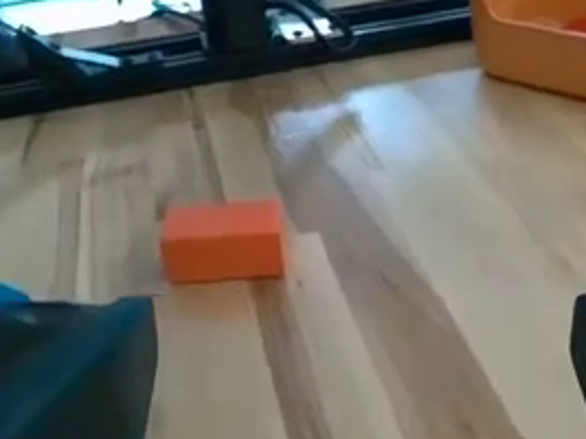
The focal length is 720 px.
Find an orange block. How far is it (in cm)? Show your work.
Position in the image: (220, 240)
Endpoints: (161, 246), (281, 238)
Size in pixels = √((281 − 161)² + (246 − 238)²) = 120 px
True size ≈ 6.0 cm
Distance = focal length × true size / size in pixels = 720 × 6.0 / 120 = 36.0 cm
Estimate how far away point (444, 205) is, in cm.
40.5
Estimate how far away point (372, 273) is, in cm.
36.2
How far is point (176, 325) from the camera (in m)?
0.340
